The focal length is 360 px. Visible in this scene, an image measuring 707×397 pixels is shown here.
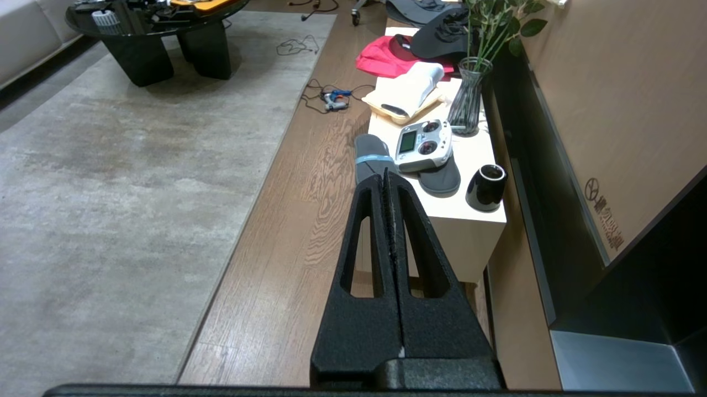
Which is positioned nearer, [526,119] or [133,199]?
[526,119]

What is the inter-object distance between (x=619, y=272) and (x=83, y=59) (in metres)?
2.967

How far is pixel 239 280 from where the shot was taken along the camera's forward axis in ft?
3.959

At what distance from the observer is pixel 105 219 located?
4.555 ft

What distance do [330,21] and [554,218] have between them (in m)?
2.456

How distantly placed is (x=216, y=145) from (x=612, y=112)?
155.6 cm

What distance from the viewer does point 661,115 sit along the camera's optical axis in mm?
503

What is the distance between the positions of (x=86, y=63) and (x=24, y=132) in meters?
0.723

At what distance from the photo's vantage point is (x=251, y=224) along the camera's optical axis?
1.373 m

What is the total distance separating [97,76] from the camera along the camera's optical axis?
2.157 meters

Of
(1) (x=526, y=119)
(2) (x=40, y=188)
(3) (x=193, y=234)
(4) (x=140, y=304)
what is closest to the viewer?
(1) (x=526, y=119)

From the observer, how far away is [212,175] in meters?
1.556

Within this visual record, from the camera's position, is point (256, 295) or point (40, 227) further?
point (40, 227)

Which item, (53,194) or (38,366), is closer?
(38,366)

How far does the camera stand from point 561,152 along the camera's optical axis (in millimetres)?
772

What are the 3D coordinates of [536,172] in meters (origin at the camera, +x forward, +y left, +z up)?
(0.894, -0.467, 0.057)

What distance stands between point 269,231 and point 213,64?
123.9 cm

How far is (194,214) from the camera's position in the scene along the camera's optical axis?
1.407m

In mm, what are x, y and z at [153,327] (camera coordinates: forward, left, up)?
(1090, 615, -412)

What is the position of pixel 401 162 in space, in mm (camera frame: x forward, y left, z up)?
(953, -133, 87)

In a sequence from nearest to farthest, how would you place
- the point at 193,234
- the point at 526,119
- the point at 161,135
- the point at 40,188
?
the point at 526,119 → the point at 193,234 → the point at 40,188 → the point at 161,135

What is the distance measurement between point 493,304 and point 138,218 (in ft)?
4.373

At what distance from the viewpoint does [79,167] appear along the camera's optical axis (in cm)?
159.6
